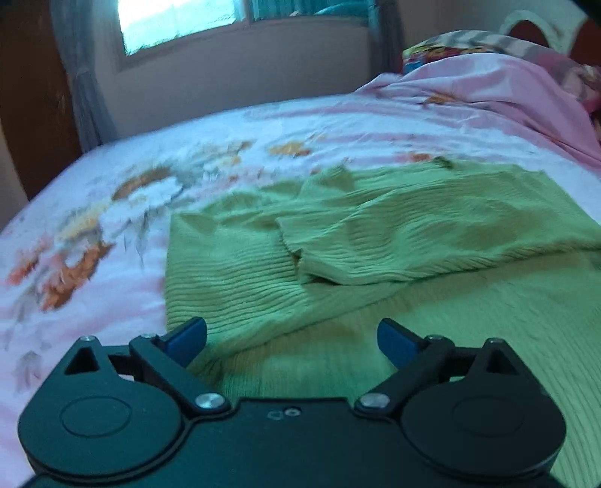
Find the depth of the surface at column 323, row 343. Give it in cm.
14.9 cm or so.
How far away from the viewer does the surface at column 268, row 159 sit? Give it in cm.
The camera is 39.1 cm from the surface at column 268, row 159.
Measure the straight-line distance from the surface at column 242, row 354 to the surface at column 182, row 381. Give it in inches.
Roughly 3.3 in in a straight line.
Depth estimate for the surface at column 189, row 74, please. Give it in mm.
Close to 1274 mm.
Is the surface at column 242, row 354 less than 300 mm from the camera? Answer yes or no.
yes
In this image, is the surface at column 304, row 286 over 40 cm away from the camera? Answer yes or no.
no
